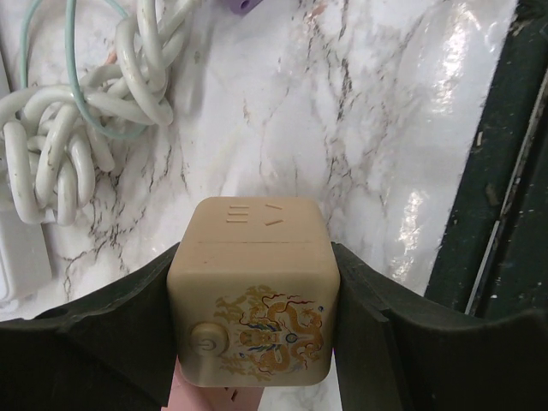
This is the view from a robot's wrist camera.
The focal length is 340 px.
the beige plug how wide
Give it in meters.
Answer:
~0.053 meters
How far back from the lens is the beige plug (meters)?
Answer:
~0.102 meters
